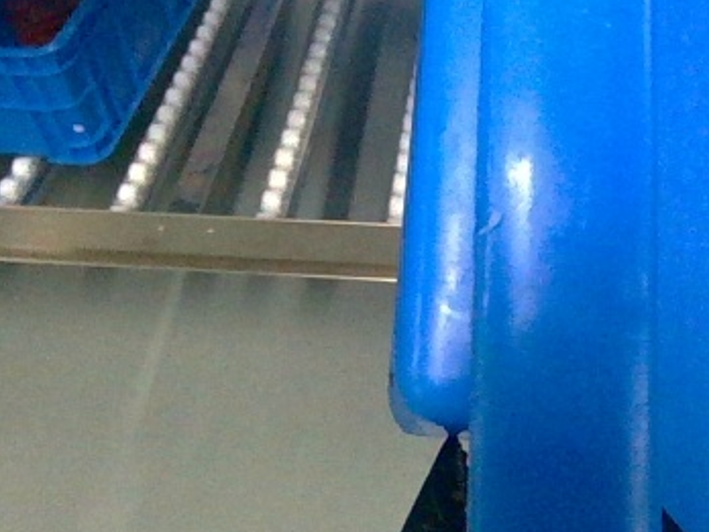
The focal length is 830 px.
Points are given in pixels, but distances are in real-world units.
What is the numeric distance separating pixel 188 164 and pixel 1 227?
0.689 ft

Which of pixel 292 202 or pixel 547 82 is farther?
pixel 292 202

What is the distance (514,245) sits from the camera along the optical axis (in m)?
0.07

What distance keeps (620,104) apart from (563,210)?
0.034 feet

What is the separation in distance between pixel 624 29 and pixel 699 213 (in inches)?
6.59

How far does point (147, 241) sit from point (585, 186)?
33.63 inches

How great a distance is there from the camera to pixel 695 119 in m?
0.23

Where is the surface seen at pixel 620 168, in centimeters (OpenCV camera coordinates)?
(2.2, -0.8, 6.7)

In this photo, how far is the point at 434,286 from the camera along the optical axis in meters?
0.07

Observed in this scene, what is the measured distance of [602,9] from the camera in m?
0.07

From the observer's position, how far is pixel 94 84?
1.01 metres

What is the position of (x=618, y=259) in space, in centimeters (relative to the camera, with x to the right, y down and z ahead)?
(2.1, 0.0, 6.5)

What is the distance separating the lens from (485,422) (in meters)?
0.07

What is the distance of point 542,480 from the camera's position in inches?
2.50

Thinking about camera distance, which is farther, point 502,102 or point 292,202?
point 292,202

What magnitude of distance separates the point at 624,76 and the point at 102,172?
3.599 ft

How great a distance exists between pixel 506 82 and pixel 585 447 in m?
0.03

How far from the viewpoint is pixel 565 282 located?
0.215ft

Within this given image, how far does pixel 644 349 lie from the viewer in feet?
0.21

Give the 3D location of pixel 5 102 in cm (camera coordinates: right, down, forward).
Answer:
(-39.7, -18.7, 99.5)

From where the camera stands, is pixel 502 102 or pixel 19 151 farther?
pixel 19 151
